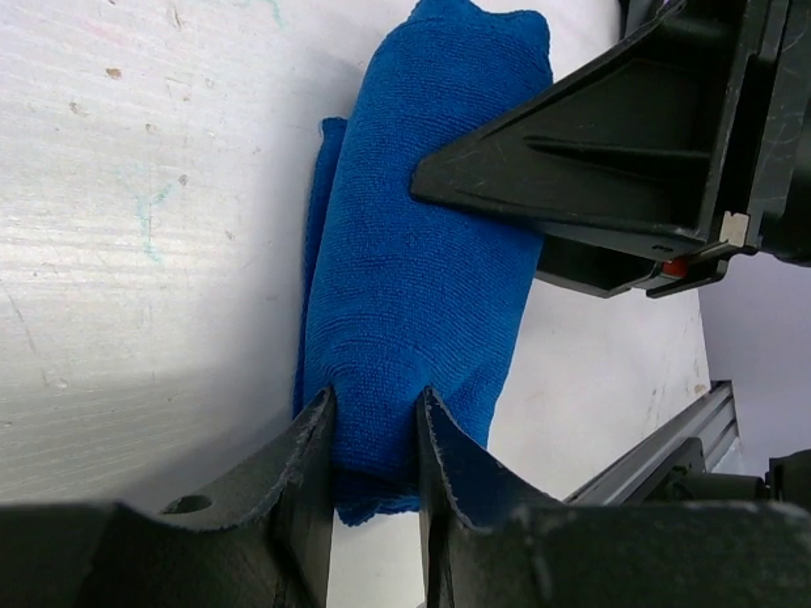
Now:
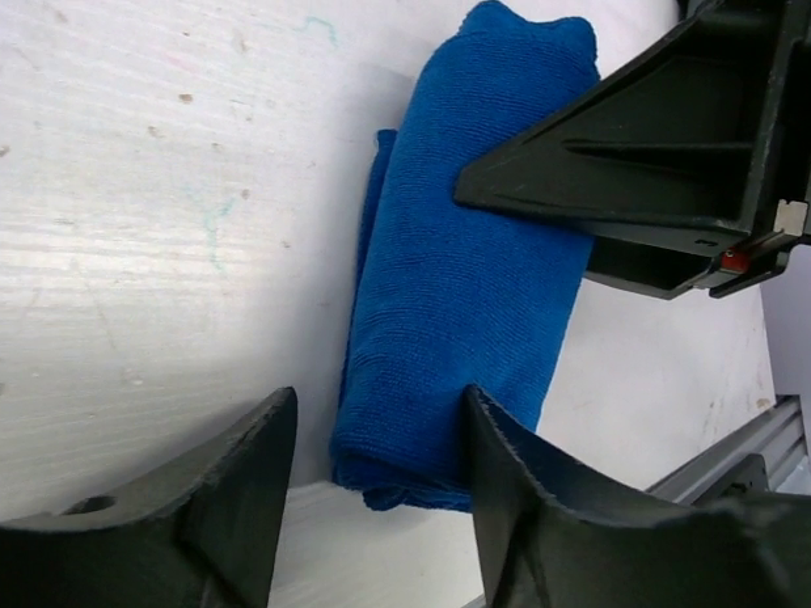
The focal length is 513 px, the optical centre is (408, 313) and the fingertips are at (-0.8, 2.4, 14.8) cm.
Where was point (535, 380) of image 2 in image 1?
[490, 381]
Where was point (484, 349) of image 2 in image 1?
[446, 357]
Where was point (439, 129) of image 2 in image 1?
[395, 118]
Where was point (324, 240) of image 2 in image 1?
[271, 231]
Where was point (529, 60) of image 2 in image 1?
[488, 52]
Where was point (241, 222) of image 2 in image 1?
[179, 210]
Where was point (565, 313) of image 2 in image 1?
[519, 314]
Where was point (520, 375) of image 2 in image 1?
[477, 377]
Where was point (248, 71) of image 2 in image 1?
[184, 47]
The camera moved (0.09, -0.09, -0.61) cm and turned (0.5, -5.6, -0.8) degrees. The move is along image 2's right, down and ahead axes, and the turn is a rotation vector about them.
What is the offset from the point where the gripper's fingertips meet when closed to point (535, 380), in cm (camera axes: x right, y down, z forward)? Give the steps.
Match in image 1: (490, 381)
Lens distortion: small
Without the rotation = (490, 381) rotated by (-0.5, 5.6, 0.8) degrees = (542, 389)
Disparity in y = 389 - 380 = 9 px, too small to triangulate
Depth by eye ~ 16.1 cm
Right of the camera = (x - centre x) * depth / focal length = (535 - 408) * 16.1 / 513 = 4.0 cm
Down from the camera = (y - centre y) * depth / focal length = (380 - 313) * 16.1 / 513 = 2.1 cm
Offset = (right, down, depth) - fingertips = (4.0, 2.1, 16.1) - (-0.8, 2.4, 14.8) = (4.8, -0.3, 1.3) cm
Between the fingers? maybe
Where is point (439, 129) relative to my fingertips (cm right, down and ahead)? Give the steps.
Match in image 1: (395, 118)
Lens distortion: small
Without the rotation = (395, 118) rotated by (-0.5, 5.6, 0.8) degrees = (448, 123)
Disparity in x = 448 - 439 = 9 px, too small to triangulate
Depth by eye ~ 16.5 cm
Right of the camera = (x - centre x) * depth / focal length = (439 - 408) * 16.5 / 513 = 1.0 cm
Down from the camera = (y - centre y) * depth / focal length = (129 - 313) * 16.5 / 513 = -5.9 cm
Offset = (right, down, depth) - fingertips = (1.0, -5.9, 16.5) - (-0.8, 2.4, 14.8) = (1.8, -8.3, 1.7) cm
Between the fingers? no
